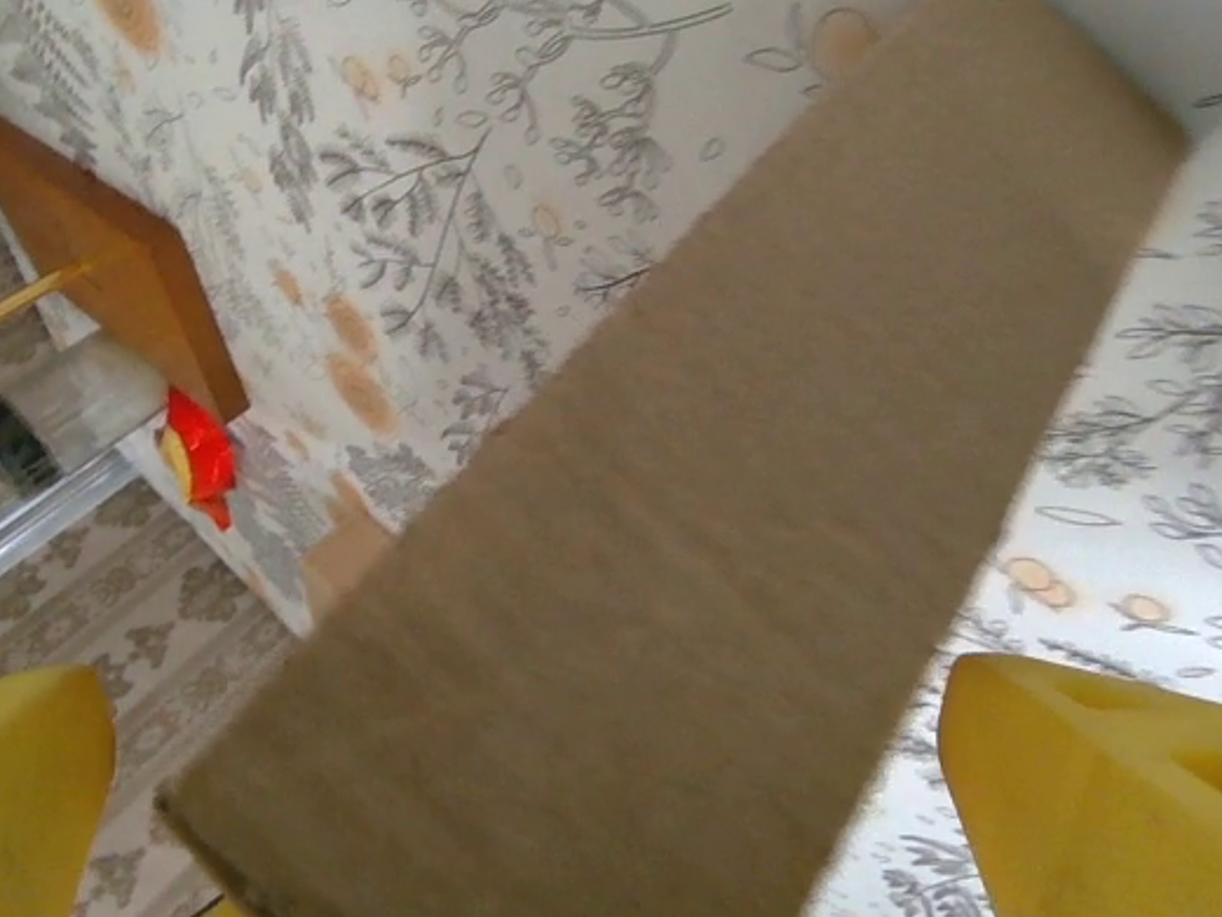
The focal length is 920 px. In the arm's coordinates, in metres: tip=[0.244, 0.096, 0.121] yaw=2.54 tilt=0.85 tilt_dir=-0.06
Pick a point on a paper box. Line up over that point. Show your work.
Paper box: at (697, 500)
Going straight down, the gripper lands at: (999, 201)
Offset right in the picture ~ 0.005 m, after correcting for the viewing angle (in raw pixels, the point is left of the landing spot)
Offset up in the picture ~ 0.025 m, after correcting for the viewing angle (in raw pixels, the point is below the landing spot)
Picture right, in the arm's axes = (cos(yaw), sin(yaw)) = (cos(2.54), sin(2.54)) = (-0.824, 0.566)
Picture up, in the arm's axes = (-sin(yaw), cos(yaw)) = (-0.566, -0.824)
Move = offset right * picture right + offset up * picture up = 0.005 * (-0.824, 0.566) + 0.025 * (-0.566, -0.824) = (-0.018, -0.018) m
New position = tip + move = (0.244, 0.096) + (-0.018, -0.018) = (0.226, 0.078) m
Distance to move = sqrt((-0.018)**2 + (-0.018)**2) = 0.025 m
Lined up already (within 0.02 m)? 0.025 >= 0.02, so no
